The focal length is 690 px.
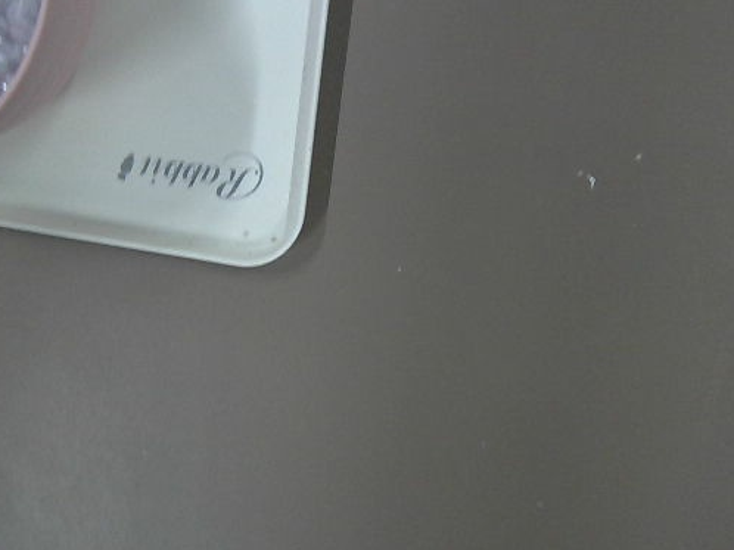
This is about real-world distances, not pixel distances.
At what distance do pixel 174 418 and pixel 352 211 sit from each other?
0.558 feet

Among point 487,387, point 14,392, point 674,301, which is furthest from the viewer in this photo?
point 14,392

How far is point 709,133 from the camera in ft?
1.121

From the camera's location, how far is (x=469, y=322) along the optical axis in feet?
1.242

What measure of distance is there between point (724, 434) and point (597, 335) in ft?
0.277

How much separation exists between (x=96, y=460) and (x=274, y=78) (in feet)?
0.864

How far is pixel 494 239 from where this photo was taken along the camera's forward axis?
0.368m

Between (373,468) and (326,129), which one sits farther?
(373,468)

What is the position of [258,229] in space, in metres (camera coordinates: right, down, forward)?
(-0.061, -0.026, 0.387)

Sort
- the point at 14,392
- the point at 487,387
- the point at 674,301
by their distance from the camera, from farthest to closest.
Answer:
the point at 14,392 → the point at 487,387 → the point at 674,301

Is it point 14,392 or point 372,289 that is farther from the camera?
point 14,392

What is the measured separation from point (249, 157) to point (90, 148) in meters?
0.096

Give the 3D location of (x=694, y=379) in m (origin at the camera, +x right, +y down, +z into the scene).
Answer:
(0.173, 0.055, 0.363)

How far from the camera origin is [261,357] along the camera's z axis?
1.323 ft

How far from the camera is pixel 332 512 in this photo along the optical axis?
41.2 cm

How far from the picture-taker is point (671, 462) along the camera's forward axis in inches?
14.65

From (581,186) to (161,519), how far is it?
0.324 metres

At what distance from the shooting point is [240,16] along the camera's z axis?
367mm

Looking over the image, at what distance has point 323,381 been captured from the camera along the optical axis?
0.399m

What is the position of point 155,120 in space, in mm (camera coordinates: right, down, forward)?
(-119, -87, 385)

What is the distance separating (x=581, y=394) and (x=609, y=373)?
0.73 inches

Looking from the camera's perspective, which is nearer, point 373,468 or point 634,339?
point 634,339

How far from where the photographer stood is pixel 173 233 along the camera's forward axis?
15.51 inches
